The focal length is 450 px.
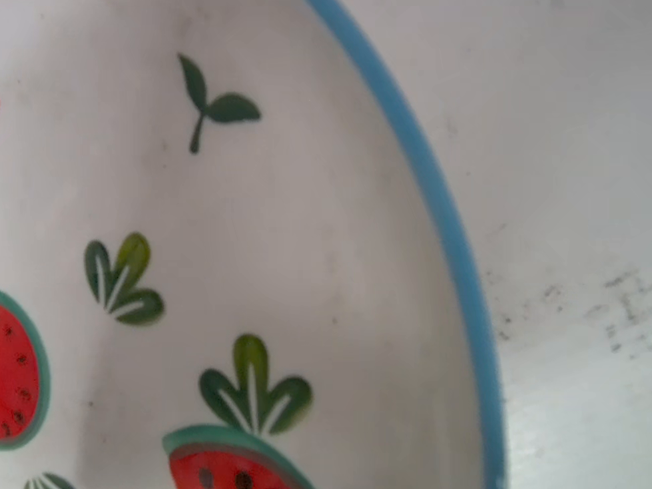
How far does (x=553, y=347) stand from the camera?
134mm

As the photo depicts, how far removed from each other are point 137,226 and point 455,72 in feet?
0.292

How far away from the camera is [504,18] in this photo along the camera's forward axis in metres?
0.130

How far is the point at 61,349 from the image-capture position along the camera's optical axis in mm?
104

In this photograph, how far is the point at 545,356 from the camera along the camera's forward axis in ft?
0.439

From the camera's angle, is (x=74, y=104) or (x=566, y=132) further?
(x=566, y=132)

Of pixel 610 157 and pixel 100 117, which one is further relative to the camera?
pixel 610 157

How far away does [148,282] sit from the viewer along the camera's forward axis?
0.102 metres

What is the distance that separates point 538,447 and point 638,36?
0.324ft

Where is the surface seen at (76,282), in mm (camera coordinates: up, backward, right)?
(-9, -102, -63)

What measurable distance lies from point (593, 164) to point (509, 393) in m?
0.058

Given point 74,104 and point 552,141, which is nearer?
point 74,104

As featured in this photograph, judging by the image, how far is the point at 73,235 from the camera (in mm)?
101

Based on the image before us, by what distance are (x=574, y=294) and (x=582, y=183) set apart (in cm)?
2.6

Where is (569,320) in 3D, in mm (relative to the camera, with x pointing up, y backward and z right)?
(-20, -134, 61)

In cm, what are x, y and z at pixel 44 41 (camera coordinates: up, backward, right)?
(4.3, -9.3, -6.3)

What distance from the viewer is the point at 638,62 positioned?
13.1cm

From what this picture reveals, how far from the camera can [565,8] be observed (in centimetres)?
13.0

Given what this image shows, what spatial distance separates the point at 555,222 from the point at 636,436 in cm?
5.7

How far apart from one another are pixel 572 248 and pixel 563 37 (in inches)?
1.91

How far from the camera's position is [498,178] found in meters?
0.132
